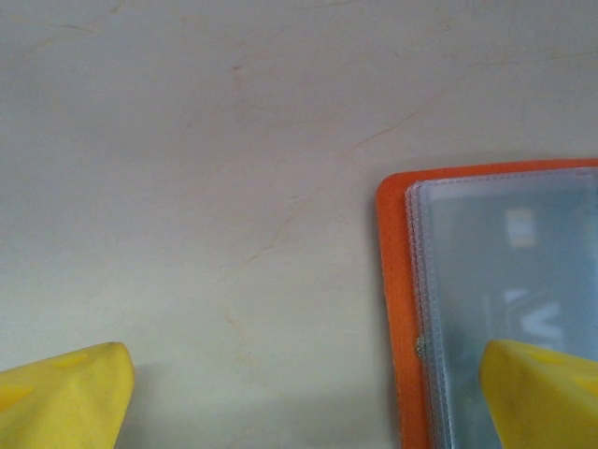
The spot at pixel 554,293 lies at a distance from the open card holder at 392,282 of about 5.0 cm.
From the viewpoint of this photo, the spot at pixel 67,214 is 10.9 cm away.
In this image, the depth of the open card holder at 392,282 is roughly 11.2 cm.
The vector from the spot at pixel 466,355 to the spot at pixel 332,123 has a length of 8.2 cm.
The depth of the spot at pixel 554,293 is 11.1 cm.
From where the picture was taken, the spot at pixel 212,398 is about 10.8 cm away.
